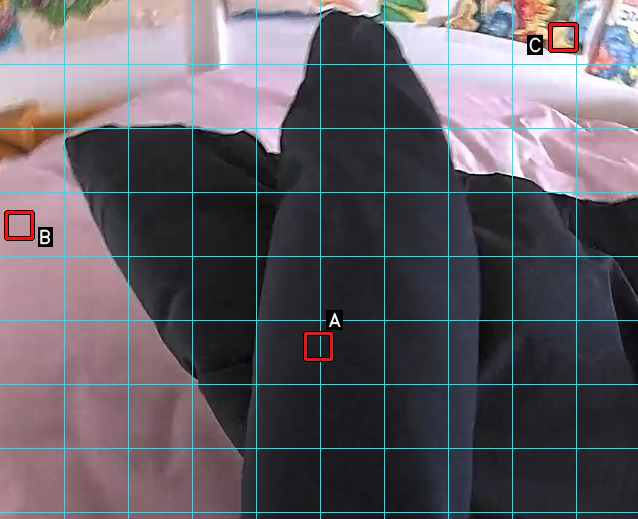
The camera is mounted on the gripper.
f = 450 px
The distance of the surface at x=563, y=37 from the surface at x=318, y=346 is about 68.2 centimetres.
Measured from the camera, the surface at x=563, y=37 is 54.0 centimetres away.
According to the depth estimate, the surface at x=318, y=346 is 7.9 centimetres from the camera.
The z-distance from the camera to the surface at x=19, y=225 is 32.9 centimetres.
